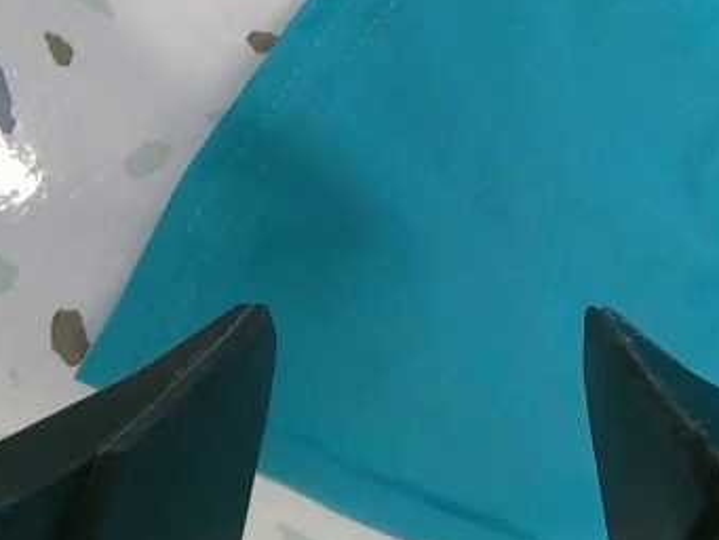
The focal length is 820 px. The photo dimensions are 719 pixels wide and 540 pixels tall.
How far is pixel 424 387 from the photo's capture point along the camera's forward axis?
0.728ft

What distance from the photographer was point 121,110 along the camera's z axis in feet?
0.63

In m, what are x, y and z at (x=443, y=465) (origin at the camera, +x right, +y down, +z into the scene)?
(0.024, 0.053, 0.229)

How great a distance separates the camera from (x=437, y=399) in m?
0.22

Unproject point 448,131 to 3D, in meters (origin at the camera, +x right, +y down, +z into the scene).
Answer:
(0.022, -0.035, 0.204)

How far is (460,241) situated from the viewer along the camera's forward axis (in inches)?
8.35

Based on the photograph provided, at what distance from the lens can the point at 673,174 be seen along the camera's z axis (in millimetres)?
216

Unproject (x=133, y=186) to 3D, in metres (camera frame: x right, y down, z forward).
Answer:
(-0.052, -0.020, 0.198)

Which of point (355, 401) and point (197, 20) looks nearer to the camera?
point (197, 20)

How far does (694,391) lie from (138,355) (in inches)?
5.64

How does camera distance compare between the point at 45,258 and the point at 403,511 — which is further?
the point at 403,511

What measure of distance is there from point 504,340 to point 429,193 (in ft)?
0.15

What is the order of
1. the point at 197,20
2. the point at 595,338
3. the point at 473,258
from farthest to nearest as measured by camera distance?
the point at 473,258, the point at 197,20, the point at 595,338

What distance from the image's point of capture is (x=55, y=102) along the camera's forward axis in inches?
7.50

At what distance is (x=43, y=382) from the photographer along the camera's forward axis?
0.678 ft

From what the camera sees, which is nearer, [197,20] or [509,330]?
[197,20]

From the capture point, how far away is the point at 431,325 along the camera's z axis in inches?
8.55

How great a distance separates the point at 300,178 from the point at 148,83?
0.134ft

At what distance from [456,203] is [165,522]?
4.94 inches

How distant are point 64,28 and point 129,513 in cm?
13.0

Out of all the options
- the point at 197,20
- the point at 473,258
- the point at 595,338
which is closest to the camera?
the point at 595,338

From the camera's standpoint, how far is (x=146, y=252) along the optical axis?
0.663 ft

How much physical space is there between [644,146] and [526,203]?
0.120ft
